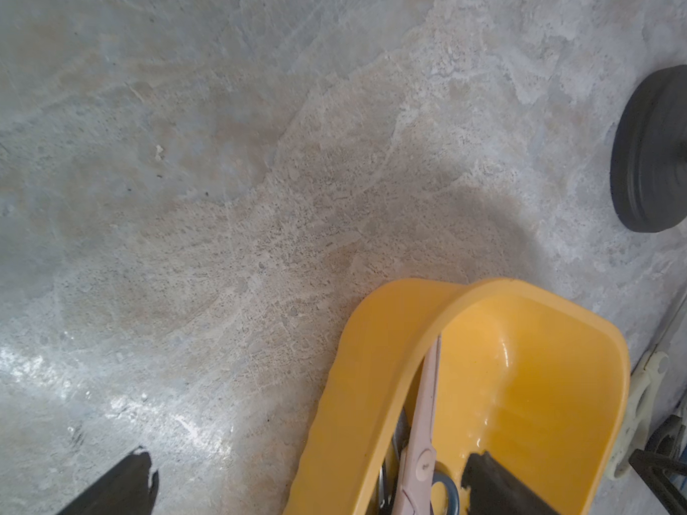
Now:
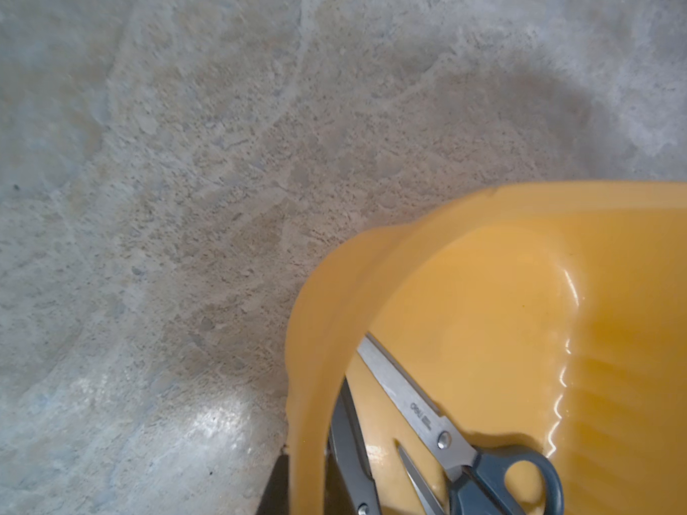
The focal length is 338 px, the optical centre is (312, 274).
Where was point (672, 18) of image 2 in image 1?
[588, 183]
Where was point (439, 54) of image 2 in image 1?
[463, 172]
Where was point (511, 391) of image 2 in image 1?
[465, 400]
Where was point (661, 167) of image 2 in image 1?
[571, 271]
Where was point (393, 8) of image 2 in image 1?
[444, 139]
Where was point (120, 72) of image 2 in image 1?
[287, 138]
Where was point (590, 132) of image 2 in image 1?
[536, 239]
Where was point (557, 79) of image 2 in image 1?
[523, 203]
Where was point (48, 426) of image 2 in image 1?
[175, 362]
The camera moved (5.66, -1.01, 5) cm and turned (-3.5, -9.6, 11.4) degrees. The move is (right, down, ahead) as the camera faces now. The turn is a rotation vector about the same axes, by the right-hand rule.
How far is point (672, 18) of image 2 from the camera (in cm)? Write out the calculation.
Same point in image 1: (588, 183)
Lens distortion: small, but non-square pixels can throw off triangulation
Estimated depth ≈ 14.6 cm
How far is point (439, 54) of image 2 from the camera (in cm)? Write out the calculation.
Same point in image 1: (463, 172)
Lens distortion: small, but non-square pixels can throw off triangulation
Estimated depth ≈ 12.1 cm
